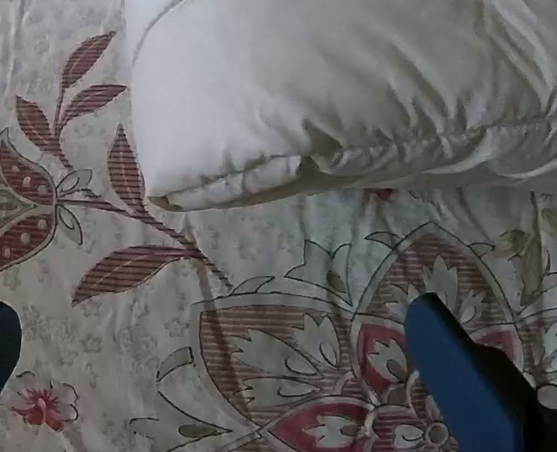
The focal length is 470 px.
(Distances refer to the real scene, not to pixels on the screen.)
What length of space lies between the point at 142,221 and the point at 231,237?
0.110ft

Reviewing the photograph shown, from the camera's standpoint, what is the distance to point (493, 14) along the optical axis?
10.1 centimetres

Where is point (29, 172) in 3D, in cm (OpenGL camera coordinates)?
(-9.9, 2.0, -16.8)

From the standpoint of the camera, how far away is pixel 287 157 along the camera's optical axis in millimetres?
101

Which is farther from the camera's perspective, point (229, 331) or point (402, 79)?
point (229, 331)

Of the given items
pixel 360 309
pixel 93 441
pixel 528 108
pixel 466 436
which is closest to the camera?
pixel 466 436

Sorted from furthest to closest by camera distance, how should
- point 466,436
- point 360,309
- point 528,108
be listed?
point 360,309 → point 528,108 → point 466,436

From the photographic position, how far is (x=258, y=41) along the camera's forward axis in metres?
0.099

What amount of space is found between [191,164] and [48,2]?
16.1 cm

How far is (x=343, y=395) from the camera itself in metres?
0.162

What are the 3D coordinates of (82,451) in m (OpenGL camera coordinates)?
(-0.066, -0.083, -0.143)

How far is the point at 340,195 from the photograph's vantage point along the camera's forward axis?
0.598 ft

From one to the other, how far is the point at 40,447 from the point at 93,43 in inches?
6.78

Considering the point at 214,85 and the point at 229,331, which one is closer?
the point at 214,85

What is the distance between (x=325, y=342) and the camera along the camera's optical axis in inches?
6.56

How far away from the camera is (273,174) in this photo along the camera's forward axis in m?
0.104

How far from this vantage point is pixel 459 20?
99 millimetres

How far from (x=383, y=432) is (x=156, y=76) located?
143 millimetres

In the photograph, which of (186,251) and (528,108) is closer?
(528,108)

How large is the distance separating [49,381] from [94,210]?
0.221 feet

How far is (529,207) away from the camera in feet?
0.621

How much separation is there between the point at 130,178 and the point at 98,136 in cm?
2.3

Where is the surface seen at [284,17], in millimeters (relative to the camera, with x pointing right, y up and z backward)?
(2, 47, -98)
